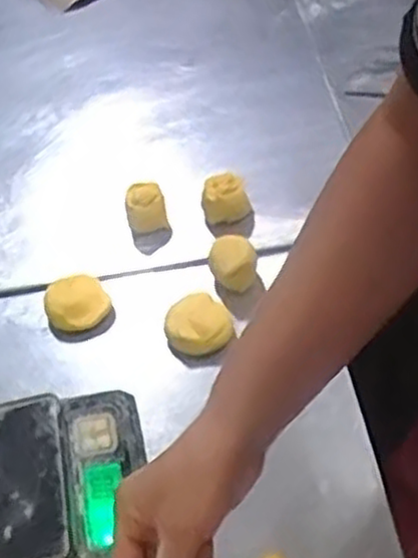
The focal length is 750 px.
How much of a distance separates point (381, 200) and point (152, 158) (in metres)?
0.432

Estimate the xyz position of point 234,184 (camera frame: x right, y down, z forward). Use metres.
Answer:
(0.025, -0.095, 0.760)

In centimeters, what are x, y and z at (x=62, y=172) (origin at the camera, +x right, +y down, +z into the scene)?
(-16.7, -12.2, 85.4)

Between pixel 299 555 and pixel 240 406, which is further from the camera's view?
pixel 299 555

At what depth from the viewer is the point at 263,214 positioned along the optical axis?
2.573 ft

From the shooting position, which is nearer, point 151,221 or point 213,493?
point 213,493

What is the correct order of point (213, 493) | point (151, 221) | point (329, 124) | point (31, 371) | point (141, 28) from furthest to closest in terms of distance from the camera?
1. point (141, 28)
2. point (329, 124)
3. point (151, 221)
4. point (31, 371)
5. point (213, 493)

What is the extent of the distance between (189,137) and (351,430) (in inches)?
15.19

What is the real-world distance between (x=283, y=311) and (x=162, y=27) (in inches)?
26.22

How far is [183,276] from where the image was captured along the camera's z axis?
2.463 feet

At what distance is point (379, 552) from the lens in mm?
566

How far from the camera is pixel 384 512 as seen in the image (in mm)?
583

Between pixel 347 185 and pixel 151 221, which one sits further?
pixel 151 221

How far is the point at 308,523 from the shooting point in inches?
23.12

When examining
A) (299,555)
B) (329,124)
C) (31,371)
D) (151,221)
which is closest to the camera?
(299,555)

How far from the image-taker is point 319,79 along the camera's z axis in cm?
91.4

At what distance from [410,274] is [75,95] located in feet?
1.933

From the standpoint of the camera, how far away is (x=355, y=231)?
0.457 m

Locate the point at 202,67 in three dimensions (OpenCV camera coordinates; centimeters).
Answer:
(-0.8, -26.7, 95.5)

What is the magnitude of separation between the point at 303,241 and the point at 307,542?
250 millimetres

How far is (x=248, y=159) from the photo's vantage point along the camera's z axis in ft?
2.733

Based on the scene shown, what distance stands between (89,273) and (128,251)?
0.047 metres

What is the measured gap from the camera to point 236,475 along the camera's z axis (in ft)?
1.491
